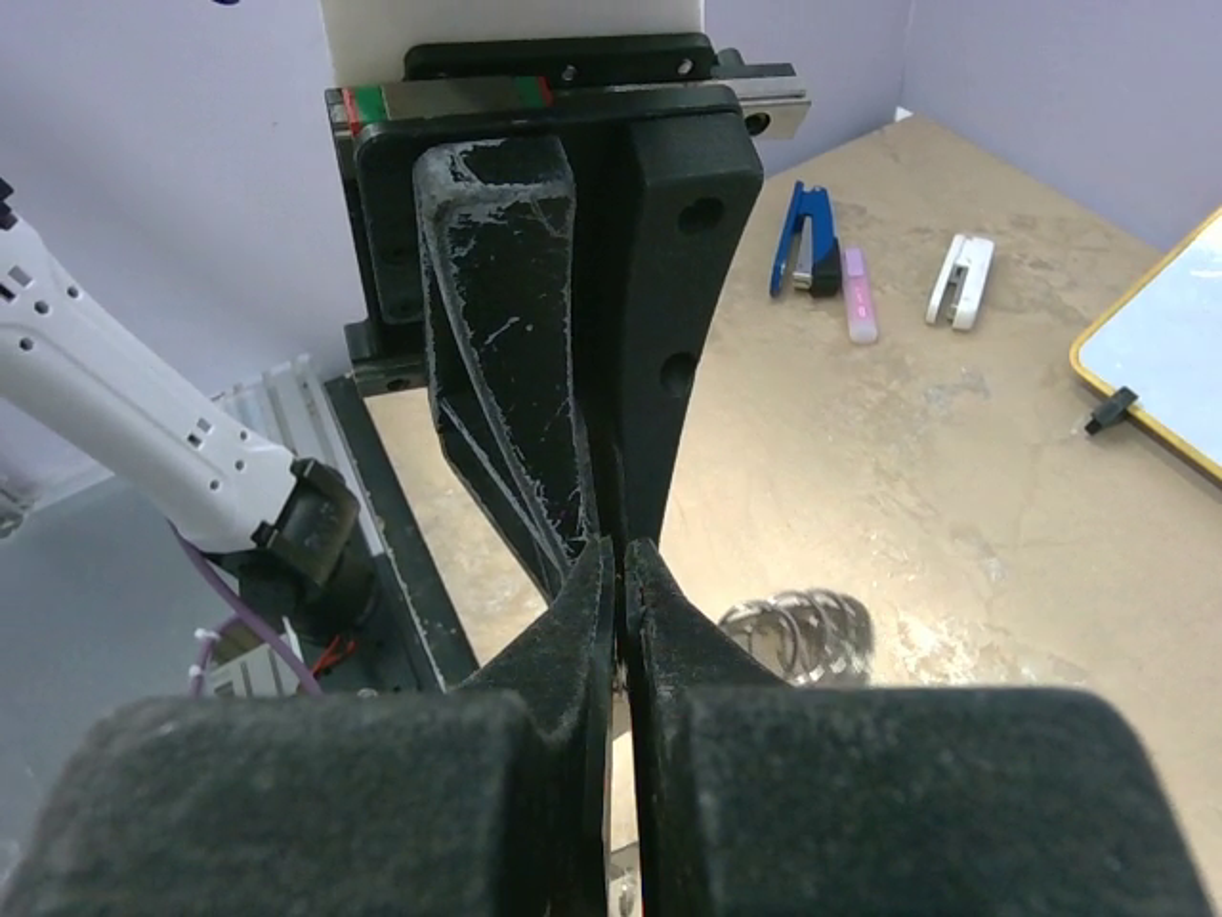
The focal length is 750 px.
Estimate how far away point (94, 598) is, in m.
0.614
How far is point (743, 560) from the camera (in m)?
0.557
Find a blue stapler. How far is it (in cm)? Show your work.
Pixel: (816, 272)
Edge pixels: (779, 239), (837, 239)
Apparent size = 837 - 779 = 58 px
Actual size ~ 5.7 cm
Depth = focal length * actual size / apparent size = 750 * 5.7 / 58 = 73.7 cm
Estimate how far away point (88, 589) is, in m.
0.621
